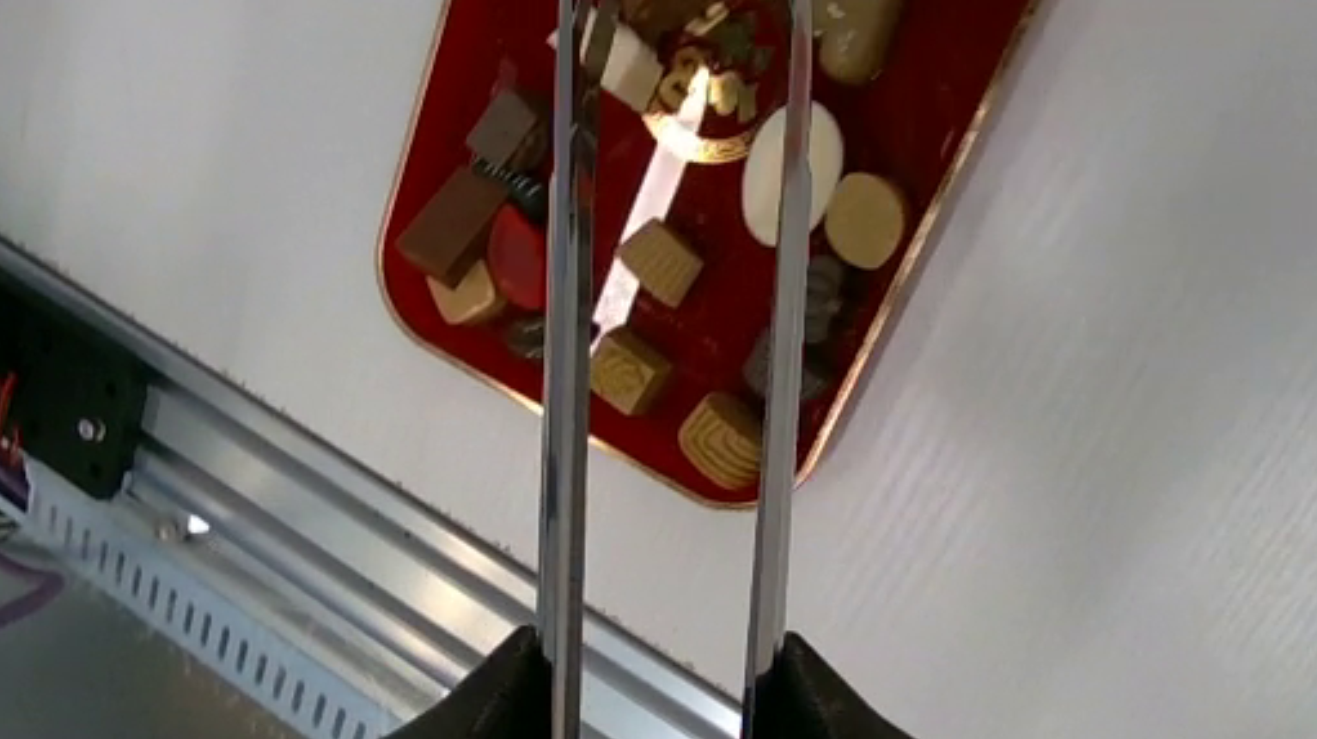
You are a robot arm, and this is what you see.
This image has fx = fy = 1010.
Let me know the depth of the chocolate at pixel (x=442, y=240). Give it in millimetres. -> Measured from the camera, the chocolate at pixel (x=442, y=240) is 322 millimetres away.
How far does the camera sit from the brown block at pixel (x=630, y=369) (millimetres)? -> Relative to the camera, the brown block at pixel (x=630, y=369) sits at a depth of 319 millimetres.
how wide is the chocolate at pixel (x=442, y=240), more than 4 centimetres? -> Nope
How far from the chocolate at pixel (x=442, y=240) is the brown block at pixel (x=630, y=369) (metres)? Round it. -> A straight line from the brown block at pixel (x=630, y=369) to the chocolate at pixel (x=442, y=240) would be 0.07 metres long.
